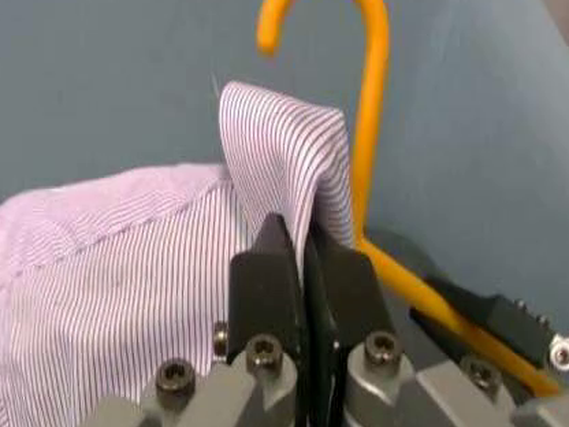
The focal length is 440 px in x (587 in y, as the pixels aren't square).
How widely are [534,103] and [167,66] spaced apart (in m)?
0.45

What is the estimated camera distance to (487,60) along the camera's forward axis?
62.3cm

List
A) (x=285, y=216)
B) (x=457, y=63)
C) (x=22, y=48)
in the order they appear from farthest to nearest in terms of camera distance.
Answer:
(x=457, y=63)
(x=22, y=48)
(x=285, y=216)

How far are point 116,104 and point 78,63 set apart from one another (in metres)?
0.06

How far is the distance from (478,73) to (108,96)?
0.49 m

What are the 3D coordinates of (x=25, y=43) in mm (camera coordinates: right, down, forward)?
(-287, -141, 476)

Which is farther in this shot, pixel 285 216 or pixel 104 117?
pixel 104 117

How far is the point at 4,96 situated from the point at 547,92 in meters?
0.64

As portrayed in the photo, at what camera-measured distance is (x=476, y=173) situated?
649mm

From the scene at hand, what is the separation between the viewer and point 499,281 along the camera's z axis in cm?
62.5

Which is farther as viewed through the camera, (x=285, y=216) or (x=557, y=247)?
(x=557, y=247)

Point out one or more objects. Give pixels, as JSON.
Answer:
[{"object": "striped shirt", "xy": [88, 285]}, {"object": "yellow hanger", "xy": [369, 95]}]

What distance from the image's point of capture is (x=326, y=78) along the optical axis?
640 millimetres

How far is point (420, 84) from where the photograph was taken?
0.69 meters

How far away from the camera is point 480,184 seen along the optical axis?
2.123ft

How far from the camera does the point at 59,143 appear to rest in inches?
20.93

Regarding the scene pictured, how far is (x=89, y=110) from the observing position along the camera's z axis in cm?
53.2

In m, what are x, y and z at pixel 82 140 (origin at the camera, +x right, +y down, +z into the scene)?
(-0.253, -0.069, 0.542)
